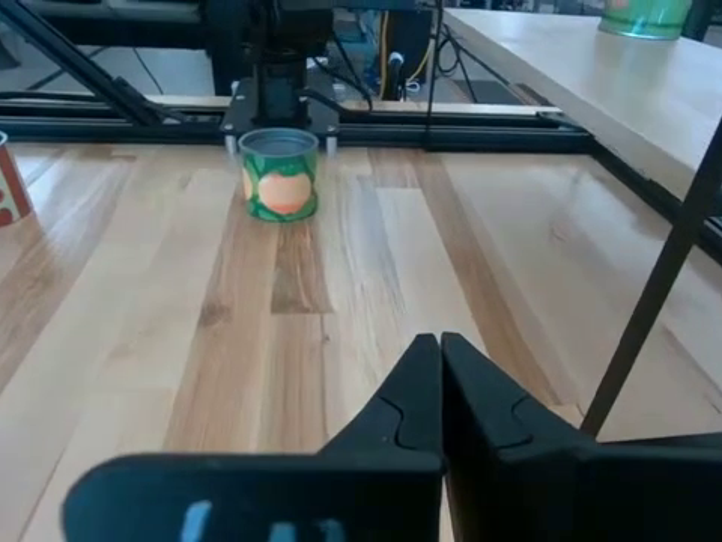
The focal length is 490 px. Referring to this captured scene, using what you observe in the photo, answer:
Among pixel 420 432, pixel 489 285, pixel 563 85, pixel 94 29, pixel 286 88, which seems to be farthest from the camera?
pixel 94 29

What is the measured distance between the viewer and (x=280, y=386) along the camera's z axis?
0.267 m

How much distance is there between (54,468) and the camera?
0.224 m

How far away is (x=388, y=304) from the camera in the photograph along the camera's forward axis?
1.073 feet

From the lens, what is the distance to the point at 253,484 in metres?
0.034

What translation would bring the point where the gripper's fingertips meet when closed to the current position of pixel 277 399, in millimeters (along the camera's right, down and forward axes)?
(-60, 50, 151)

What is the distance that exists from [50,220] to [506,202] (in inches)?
15.64

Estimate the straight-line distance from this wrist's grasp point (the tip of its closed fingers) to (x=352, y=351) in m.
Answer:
0.185

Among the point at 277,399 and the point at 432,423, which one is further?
the point at 277,399

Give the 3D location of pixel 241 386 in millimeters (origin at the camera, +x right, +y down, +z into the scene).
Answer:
(-65, 63, 267)

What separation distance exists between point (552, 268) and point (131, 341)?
0.986 ft

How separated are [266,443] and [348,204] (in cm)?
25.4

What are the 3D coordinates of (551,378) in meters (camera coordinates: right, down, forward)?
(0.112, 0.063, 0.276)

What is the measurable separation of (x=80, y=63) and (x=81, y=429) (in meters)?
0.405

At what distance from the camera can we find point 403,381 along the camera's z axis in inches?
3.05

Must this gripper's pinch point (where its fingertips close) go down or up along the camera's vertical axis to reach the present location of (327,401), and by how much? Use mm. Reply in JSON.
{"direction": "down", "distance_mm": 51}

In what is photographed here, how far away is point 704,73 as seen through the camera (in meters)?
0.291

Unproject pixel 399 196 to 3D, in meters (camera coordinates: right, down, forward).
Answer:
(0.037, -0.071, 0.458)

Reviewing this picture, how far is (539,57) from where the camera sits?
30.6 centimetres

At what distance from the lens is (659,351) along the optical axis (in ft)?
0.983

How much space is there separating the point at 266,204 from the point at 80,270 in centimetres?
14.3

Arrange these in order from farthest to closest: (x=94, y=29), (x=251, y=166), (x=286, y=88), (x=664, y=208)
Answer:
1. (x=94, y=29)
2. (x=286, y=88)
3. (x=664, y=208)
4. (x=251, y=166)

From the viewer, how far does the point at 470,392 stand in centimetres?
7.4

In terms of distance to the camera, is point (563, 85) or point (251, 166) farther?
point (251, 166)

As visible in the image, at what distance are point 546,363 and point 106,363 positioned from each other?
0.256m

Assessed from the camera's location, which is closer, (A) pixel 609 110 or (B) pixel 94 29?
(A) pixel 609 110

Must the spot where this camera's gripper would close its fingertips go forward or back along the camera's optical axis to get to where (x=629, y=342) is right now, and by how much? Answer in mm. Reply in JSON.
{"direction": "forward", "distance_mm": 81}
